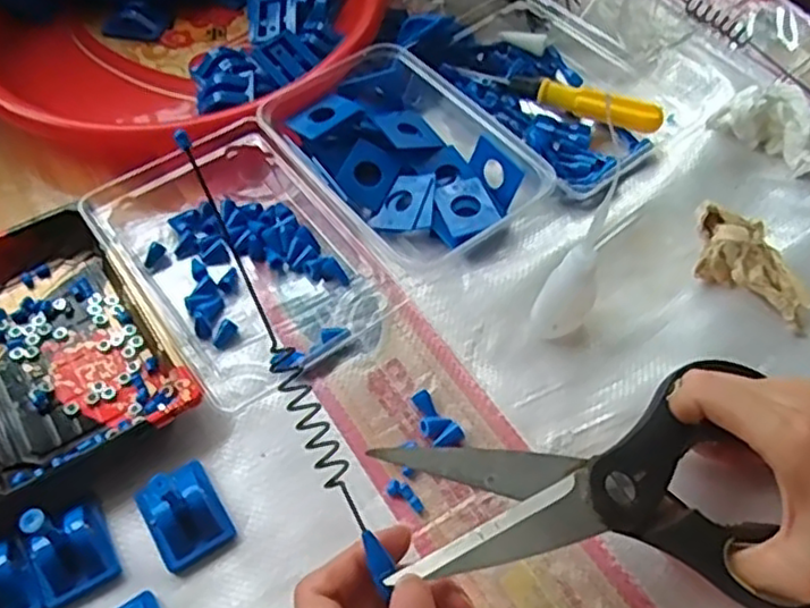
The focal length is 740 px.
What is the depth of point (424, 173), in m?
0.443
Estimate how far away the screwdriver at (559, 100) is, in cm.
48.7
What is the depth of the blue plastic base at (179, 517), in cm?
34.4
